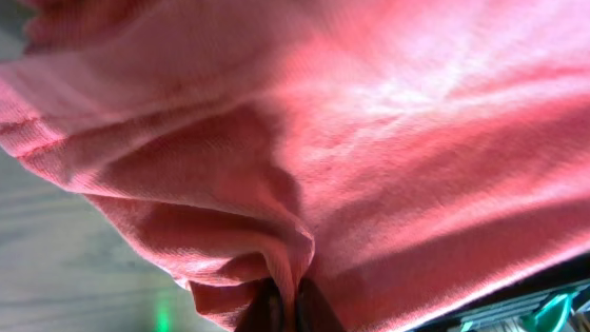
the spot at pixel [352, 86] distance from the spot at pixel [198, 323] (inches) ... 8.1
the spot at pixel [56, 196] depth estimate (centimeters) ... 13.4
